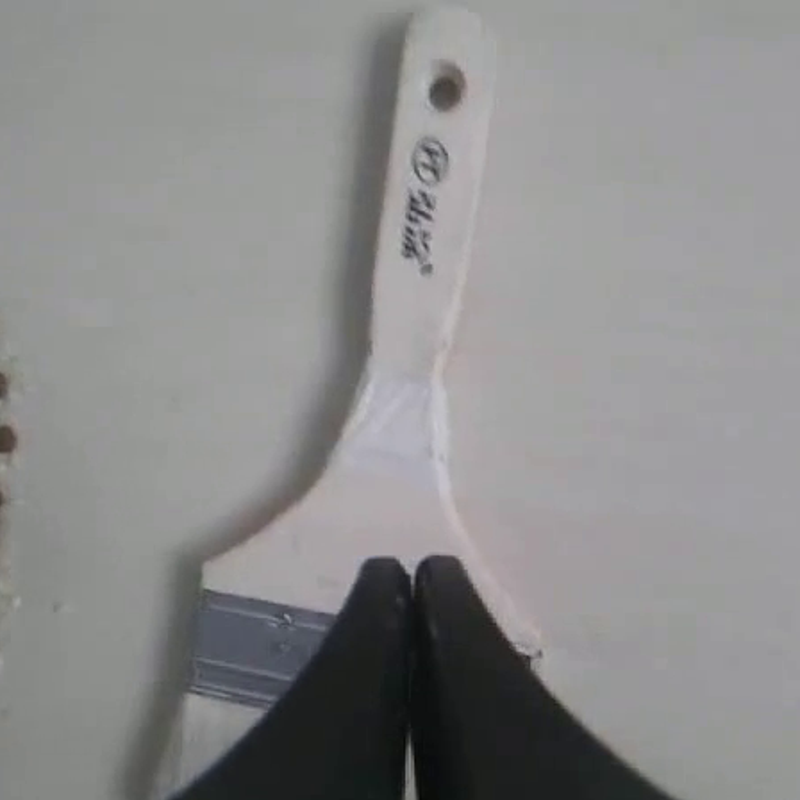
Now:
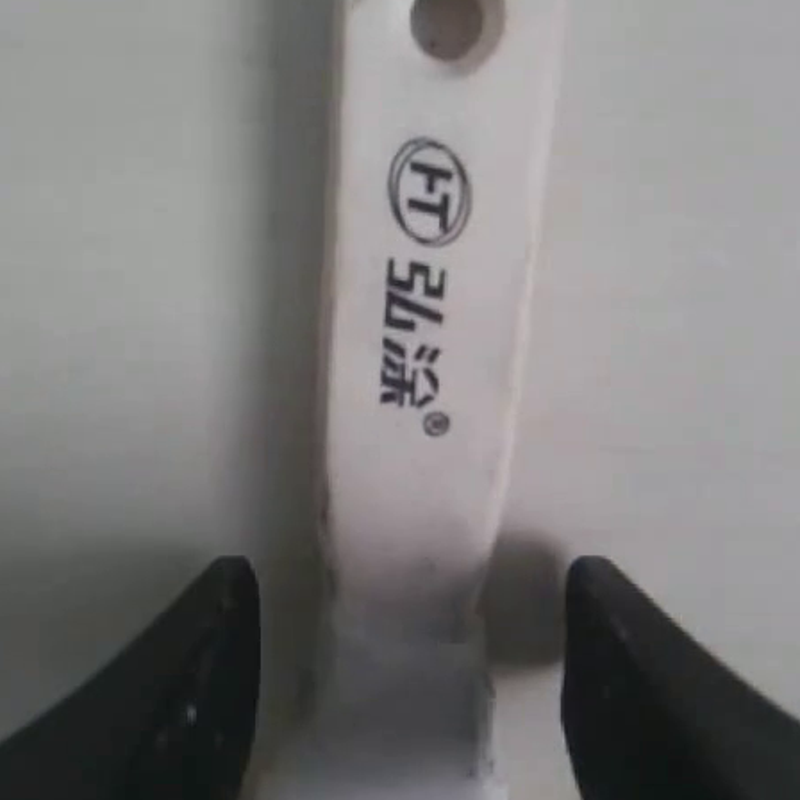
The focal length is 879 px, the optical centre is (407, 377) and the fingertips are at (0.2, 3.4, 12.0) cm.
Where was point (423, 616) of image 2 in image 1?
[412, 369]
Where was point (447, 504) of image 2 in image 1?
[427, 310]
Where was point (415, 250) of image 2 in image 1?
[422, 186]
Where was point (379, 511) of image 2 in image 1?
[394, 309]
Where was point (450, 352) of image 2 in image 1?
[435, 235]
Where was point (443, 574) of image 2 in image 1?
[422, 347]
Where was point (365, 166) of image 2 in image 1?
[402, 148]
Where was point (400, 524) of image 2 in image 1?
[404, 316]
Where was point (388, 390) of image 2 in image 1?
[405, 251]
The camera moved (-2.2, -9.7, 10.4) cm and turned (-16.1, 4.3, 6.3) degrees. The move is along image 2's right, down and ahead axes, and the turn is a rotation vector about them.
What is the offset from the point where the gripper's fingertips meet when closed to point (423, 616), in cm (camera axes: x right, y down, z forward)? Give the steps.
Same point in image 1: (412, 369)
Lens distortion: small
With the camera's turn undone = (412, 369) rotated by (16.1, -4.3, -6.3) degrees = (329, 118)
Parallax in y = 118 - 616 = -498 px
Pixels from centre = 118 - 377 = -259 px
Depth = (focal length * move down - pixels from centre * move ahead) / parallax = (879 * (-9.7) - (-259) * 10.4) / (-498) = (-8526.3 - (-2693.6)) / (-498) = -5832.7 / (-498) = 11.7 cm
Right of the camera = (x - centre x) * depth / focal length = (423 - 407) * 11.7 / 879 = 0.2 cm
Down from the camera = (y - centre y) * depth / focal length = (616 - 377) * 11.7 / 879 = 3.2 cm
From the fingertips = (right, down, depth) - fingertips = (0.2, 3.2, 11.7) - (0.2, 3.4, 12.0) = (0.0, -0.2, -0.3) cm
Would closing now pinch that exact spot? yes
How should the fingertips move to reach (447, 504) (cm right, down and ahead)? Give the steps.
Same point in image 1: (427, 310)
Lens distortion: small
With the camera's turn undone = (427, 310) rotated by (16.1, -4.3, -6.3) degrees = (338, 51)
Parallax in y = 51 - 504 = -453 px
Pixels from centre = 51 - 377 = -326 px
Depth = (focal length * move down - pixels from centre * move ahead) / parallax = (879 * (-9.7) - (-326) * 10.4) / (-453) = (-8526.3 - (-3390.4)) / (-453) = -5135.9 / (-453) = 11.3 cm
Right of the camera = (x - centre x) * depth / focal length = (447 - 407) * 11.3 / 879 = 0.5 cm
Down from the camera = (y - centre y) * depth / focal length = (504 - 377) * 11.3 / 879 = 1.6 cm
From the fingertips = (right, down, depth) - fingertips = (0.5, 1.6, 11.3) - (0.2, 3.4, 12.0) = (0.3, -1.8, -0.7) cm
Would closing now pinch that exact spot? no
